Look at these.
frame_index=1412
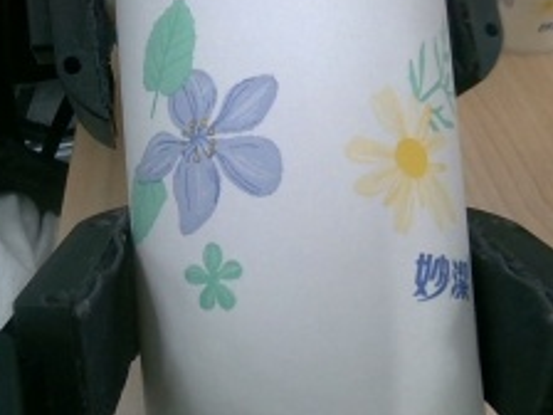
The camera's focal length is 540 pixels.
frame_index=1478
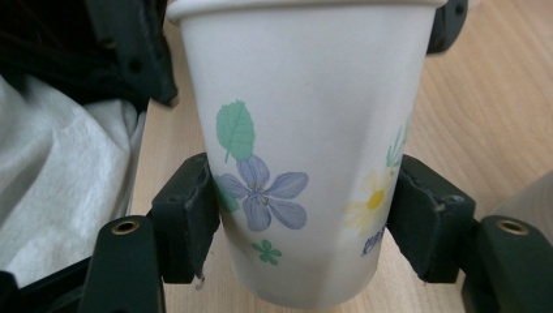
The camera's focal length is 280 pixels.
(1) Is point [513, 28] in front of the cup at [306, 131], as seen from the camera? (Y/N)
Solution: N
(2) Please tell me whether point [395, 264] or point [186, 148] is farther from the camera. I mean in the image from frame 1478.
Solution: point [186, 148]
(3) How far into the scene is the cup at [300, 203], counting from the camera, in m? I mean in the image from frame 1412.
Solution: 0.069 m
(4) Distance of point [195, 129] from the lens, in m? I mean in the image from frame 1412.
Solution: 0.073 m
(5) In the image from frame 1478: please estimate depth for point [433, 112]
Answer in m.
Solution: 0.212 m
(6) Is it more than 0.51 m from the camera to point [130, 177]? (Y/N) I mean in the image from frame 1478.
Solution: N
